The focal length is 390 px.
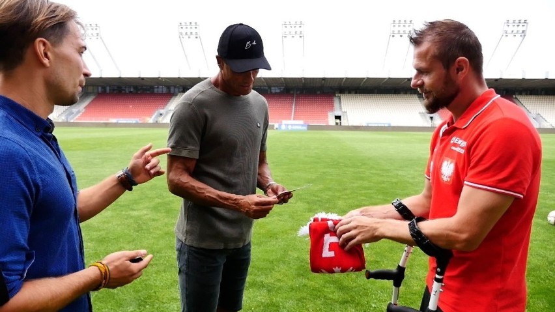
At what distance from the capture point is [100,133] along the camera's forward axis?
1139 inches

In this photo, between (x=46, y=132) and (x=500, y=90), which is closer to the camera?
(x=46, y=132)

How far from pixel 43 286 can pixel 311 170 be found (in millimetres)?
10777

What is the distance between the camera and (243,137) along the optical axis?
2.71 m

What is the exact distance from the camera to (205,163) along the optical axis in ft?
8.70

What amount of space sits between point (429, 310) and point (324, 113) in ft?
156

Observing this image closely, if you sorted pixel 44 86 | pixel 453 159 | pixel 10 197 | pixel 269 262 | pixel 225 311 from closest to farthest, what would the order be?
pixel 10 197, pixel 44 86, pixel 453 159, pixel 225 311, pixel 269 262

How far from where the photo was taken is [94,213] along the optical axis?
7.08 feet

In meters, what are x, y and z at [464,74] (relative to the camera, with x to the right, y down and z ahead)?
(0.96, -0.42, 1.98)

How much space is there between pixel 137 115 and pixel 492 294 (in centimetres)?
5124

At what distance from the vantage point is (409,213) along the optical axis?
8.38 ft

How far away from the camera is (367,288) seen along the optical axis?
4.27 m

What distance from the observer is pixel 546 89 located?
1911 inches

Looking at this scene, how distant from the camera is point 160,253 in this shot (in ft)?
17.0

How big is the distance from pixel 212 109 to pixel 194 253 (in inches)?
38.6

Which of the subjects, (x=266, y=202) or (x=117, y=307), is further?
(x=117, y=307)

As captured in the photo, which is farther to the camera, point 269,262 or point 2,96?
point 269,262

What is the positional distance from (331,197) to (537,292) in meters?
4.65

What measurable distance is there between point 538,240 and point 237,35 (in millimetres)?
5695

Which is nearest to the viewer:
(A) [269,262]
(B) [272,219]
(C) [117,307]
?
(C) [117,307]

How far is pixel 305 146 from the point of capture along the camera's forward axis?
65.9ft

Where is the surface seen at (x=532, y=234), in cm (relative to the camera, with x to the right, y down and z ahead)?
(403, 123, 612)

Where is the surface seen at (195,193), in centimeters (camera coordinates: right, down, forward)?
(-53, 24, 251)
